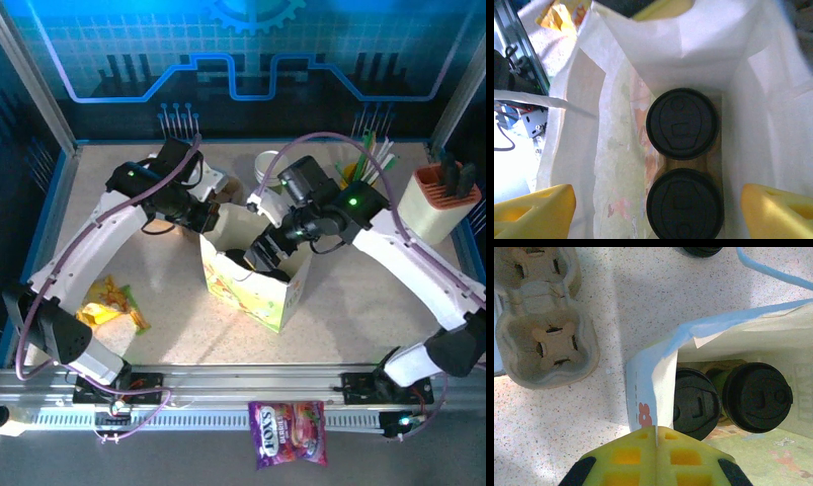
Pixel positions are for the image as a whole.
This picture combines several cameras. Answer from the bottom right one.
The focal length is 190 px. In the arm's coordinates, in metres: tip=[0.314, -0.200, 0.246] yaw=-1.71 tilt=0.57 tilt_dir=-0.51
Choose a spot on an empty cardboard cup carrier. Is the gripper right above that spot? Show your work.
Empty cardboard cup carrier: at (544, 322)
Going straight down, the gripper lands at: (624, 394)
Offset right in the picture ≈ -0.107 m
Offset up in the picture ≈ 0.098 m
Picture right, in the arm's axes = (cos(yaw), sin(yaw)) = (cos(-1.71), sin(-1.71)) = (-0.139, -0.990)
Picture up, in the arm's axes = (-sin(yaw), cos(yaw)) = (0.990, -0.139)
Move = offset right × picture right + offset up × picture up = -0.107 × (-0.139, -0.990) + 0.098 × (0.990, -0.139) = (0.112, 0.092) m
Target = tip + move = (0.314, -0.200) + (0.112, 0.092) = (0.426, -0.108) m
Distance to move = √(0.112² + 0.092²) = 0.145 m
Lined up (within 0.02 m)? 0.145 ≥ 0.02, so no
